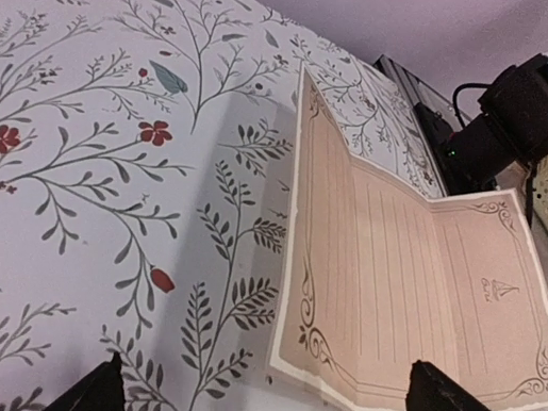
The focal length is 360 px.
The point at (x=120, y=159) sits 6.1 inches from the camera.
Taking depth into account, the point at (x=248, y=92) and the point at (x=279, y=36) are 4.9 inches apart.
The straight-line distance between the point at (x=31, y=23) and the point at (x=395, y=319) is 11.0 inches.
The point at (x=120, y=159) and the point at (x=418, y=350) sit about 7.4 inches from each other.
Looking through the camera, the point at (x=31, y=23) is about 6.7 inches away.
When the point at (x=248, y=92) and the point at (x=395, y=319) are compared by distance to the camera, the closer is the point at (x=395, y=319).
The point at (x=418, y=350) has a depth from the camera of 7.3 inches.
